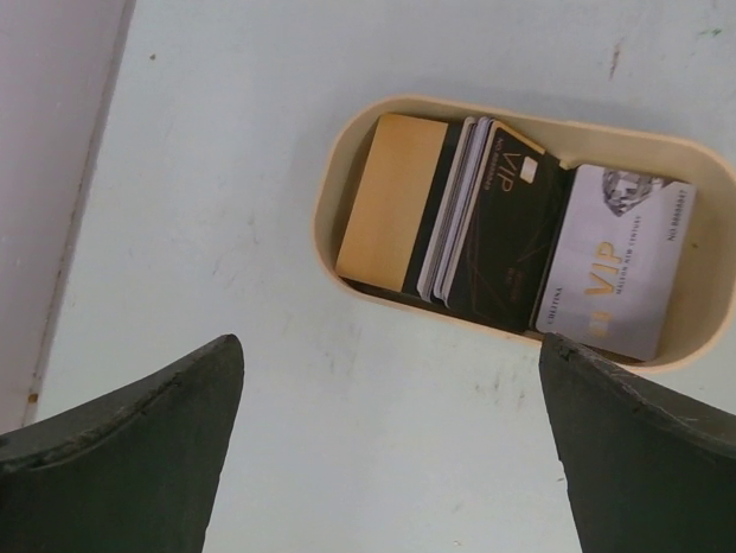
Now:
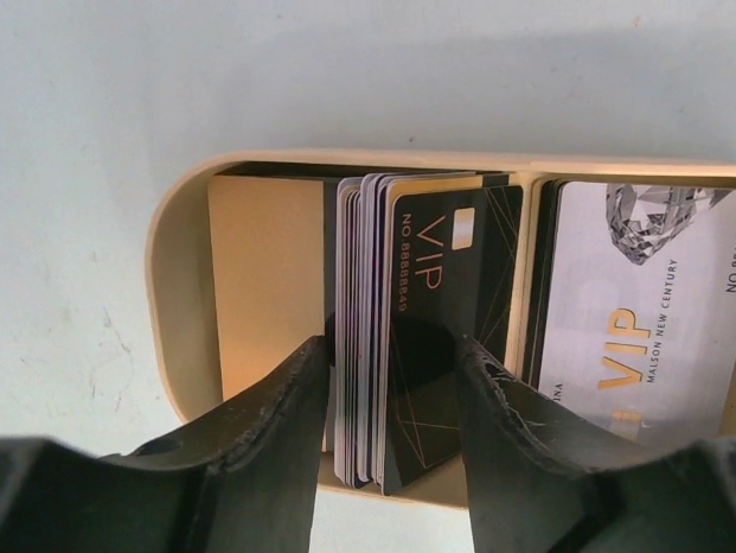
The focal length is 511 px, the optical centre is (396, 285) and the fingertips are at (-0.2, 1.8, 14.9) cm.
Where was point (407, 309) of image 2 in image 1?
[487, 195]
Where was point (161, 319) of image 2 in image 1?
[322, 196]
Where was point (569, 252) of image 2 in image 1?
[578, 203]
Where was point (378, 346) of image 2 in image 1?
[466, 212]
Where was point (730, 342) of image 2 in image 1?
[668, 273]
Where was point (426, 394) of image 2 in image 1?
[486, 256]
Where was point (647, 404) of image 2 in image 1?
[615, 308]
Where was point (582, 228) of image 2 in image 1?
[587, 190]
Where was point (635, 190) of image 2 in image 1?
[620, 173]
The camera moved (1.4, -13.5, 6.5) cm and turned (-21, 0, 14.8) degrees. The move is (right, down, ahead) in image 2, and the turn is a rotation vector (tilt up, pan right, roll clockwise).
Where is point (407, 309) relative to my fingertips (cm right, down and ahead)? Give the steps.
Match in image 1: (487, 195)
Lens distortion: small
Corrected for the turn = (487, 195) rotated by (21, 0, -14.8) degrees = (444, -45)
Disparity in y = -45 − 309 = -354 px
Pixels from centre = -45 − 285 = -330 px
Depth = (focal length × move down − pixels from centre × move ahead) ÷ disparity = (511 × (-13.5) − (-330) × 6.5) ÷ (-354) = (-6898.5 − (-2145)) ÷ (-354) = -4753.5 ÷ (-354) = 13.4 cm
Right of the camera = (x − centre x) × depth ÷ focal length = (407 − 396) × 13.4 ÷ 511 = 0.3 cm
Down from the camera = (y − centre y) × depth ÷ focal length = (309 − 285) × 13.4 ÷ 511 = 0.6 cm
From the fingertips = (right, down, depth) − fingertips = (0.3, 0.6, 13.4) − (-0.2, 1.8, 14.9) = (0.5, -1.2, -1.5) cm
Would the fingertips close on that exact spot? no
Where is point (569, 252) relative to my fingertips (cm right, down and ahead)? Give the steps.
Match in image 1: (578, 203)
Lens distortion: small
Corrected for the turn = (578, 203) rotated by (21, 0, -14.8) degrees = (549, -64)
Disparity in y = -64 − 252 = -316 px
Pixels from centre = -64 − 285 = -349 px
Depth = (focal length × move down − pixels from centre × move ahead) ÷ disparity = (511 × (-13.5) − (-349) × 6.5) ÷ (-316) = (-6898.5 − (-2268.5)) ÷ (-316) = -4630 ÷ (-316) = 14.7 cm
Right of the camera = (x − centre x) × depth ÷ focal length = (569 − 396) × 14.7 ÷ 511 = 5.0 cm
Down from the camera = (y − centre y) × depth ÷ focal length = (252 − 285) × 14.7 ÷ 511 = -0.9 cm
From the fingertips = (right, down, depth) − fingertips = (5.0, -0.9, 14.7) − (-0.2, 1.8, 14.9) = (5.2, -2.7, -0.2) cm
Would the fingertips close on that exact spot? no
